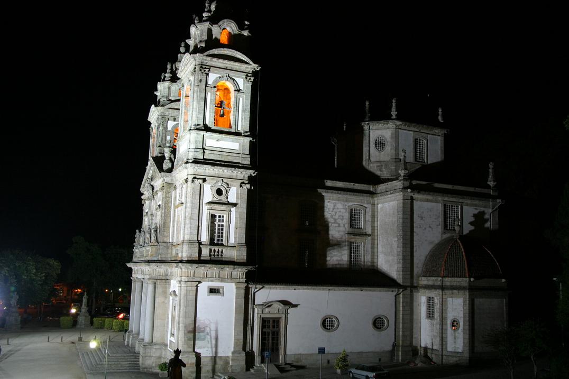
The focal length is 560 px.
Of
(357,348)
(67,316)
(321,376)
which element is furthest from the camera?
(67,316)

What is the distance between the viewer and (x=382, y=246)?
38.8m

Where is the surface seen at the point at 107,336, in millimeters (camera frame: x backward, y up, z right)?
(-49281, -12885, -15550)

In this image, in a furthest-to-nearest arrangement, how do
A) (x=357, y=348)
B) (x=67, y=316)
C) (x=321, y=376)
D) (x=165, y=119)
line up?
(x=67, y=316), (x=165, y=119), (x=357, y=348), (x=321, y=376)

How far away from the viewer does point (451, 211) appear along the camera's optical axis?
39188mm

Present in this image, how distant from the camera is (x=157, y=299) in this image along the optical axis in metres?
34.9

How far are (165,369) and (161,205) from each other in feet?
34.4

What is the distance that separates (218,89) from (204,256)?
1021 cm

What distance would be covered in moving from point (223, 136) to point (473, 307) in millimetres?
18353

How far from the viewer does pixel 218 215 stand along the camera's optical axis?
3241 centimetres

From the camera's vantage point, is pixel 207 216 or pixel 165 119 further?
pixel 165 119

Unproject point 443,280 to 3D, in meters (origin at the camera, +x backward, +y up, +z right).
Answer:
(-35.22, -5.73, 9.95)

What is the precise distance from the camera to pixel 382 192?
3916 centimetres

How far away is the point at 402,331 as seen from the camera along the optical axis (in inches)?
1414

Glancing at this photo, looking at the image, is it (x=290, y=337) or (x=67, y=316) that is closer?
(x=290, y=337)

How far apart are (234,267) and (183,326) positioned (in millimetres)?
4190

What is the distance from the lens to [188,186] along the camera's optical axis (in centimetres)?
3192

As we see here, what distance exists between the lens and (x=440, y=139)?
4438cm

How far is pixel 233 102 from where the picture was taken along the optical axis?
33844mm

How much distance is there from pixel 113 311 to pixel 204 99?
152 feet

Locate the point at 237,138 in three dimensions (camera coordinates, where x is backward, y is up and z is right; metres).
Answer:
(-33.53, 3.06, -2.79)

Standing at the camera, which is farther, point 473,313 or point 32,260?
point 32,260

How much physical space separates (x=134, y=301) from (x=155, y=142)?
469 inches
